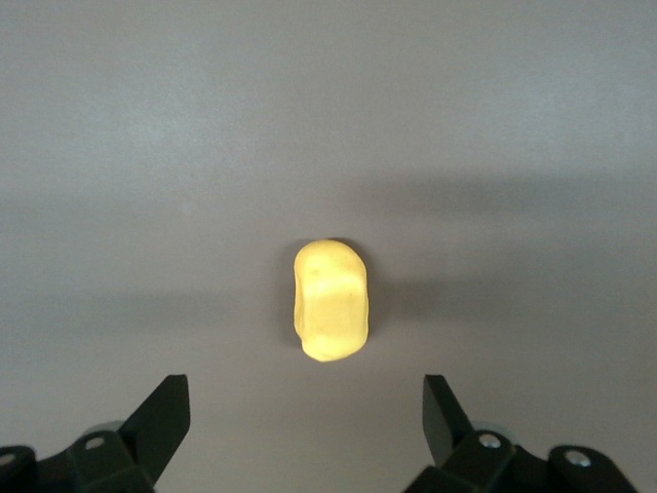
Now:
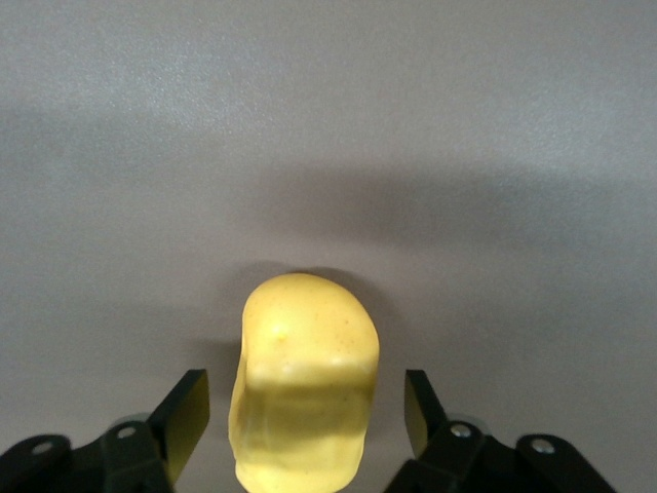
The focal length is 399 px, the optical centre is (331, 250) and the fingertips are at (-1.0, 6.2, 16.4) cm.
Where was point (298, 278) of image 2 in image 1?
[324, 242]
